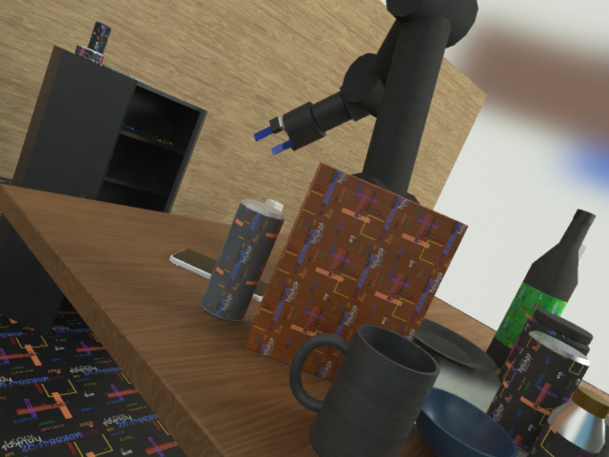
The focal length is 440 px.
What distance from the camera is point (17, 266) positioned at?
1505 millimetres

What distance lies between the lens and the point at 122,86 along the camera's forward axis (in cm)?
139.3

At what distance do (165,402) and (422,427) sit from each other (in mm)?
226

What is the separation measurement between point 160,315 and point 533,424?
413mm

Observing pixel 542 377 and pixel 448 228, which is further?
pixel 542 377

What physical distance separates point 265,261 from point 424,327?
0.41 meters

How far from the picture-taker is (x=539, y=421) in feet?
1.54

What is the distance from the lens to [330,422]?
1.092ft

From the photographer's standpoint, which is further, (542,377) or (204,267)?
(204,267)

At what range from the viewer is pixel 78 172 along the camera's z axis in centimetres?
144.3

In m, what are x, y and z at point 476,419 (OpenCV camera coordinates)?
(0.176, 0.196, 0.448)

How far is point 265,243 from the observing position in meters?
0.48

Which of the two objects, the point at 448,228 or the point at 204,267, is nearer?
the point at 448,228

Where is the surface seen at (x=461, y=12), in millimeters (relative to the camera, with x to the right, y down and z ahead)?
(247, -340, 690)

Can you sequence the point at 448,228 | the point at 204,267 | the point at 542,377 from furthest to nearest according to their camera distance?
the point at 204,267, the point at 542,377, the point at 448,228

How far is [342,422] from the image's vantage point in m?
0.33

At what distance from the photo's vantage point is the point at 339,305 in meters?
0.44

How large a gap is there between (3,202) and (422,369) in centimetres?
58.3

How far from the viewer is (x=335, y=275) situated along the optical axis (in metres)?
0.44

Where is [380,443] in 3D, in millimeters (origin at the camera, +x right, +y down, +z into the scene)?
(55, 156, 319)

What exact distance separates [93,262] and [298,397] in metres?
0.29

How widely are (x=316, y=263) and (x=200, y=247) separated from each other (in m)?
0.34

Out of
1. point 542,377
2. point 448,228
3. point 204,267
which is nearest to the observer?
point 448,228
